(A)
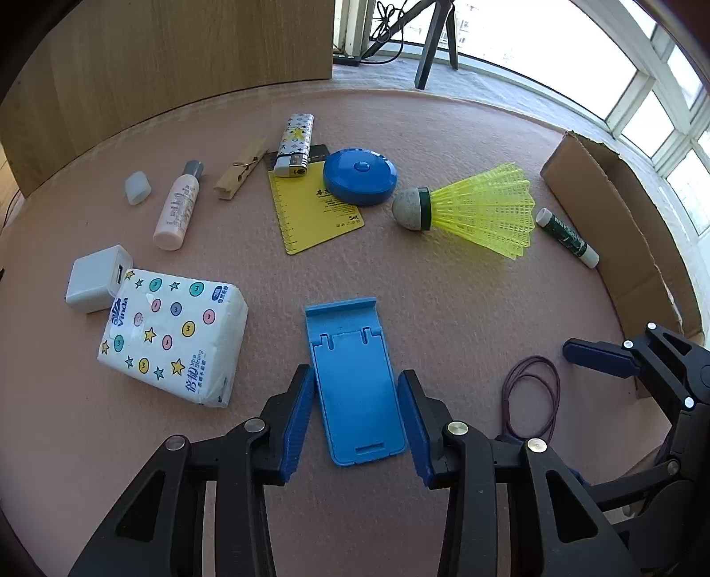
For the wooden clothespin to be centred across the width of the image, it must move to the right.
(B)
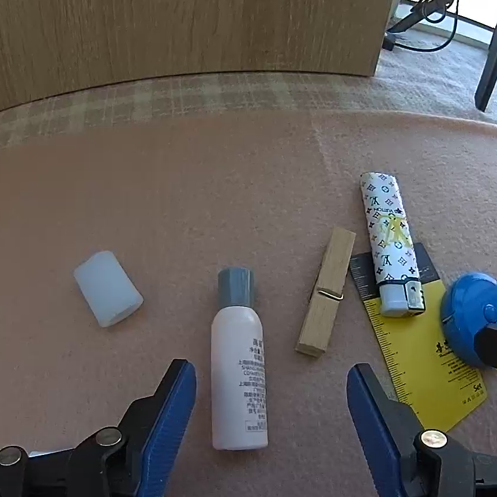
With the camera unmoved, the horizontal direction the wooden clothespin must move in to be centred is left.
